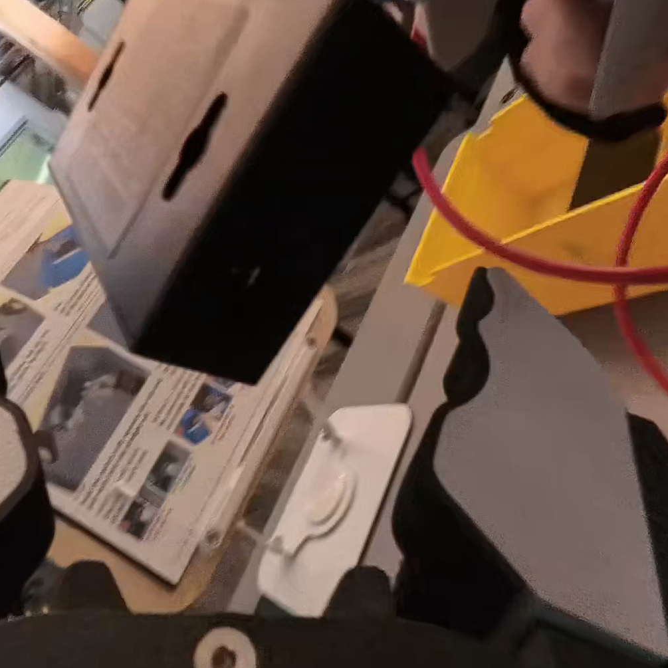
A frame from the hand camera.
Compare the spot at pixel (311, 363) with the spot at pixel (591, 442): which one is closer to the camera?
spot at pixel (591, 442)
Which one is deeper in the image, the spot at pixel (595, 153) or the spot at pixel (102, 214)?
spot at pixel (595, 153)
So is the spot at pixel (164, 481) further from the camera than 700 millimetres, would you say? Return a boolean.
False
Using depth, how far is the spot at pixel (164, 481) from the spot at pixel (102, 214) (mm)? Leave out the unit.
410
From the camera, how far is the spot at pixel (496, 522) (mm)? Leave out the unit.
74
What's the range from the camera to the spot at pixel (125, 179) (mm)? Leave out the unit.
82
